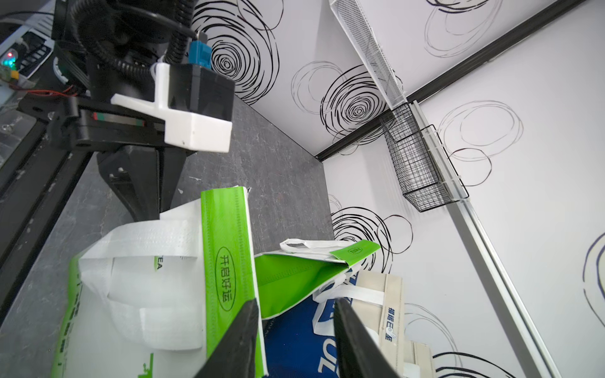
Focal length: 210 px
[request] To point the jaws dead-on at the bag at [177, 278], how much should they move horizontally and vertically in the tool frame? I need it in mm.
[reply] 92 mm left, 42 mm down.
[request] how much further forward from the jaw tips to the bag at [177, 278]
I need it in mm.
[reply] Approx. 52 mm.
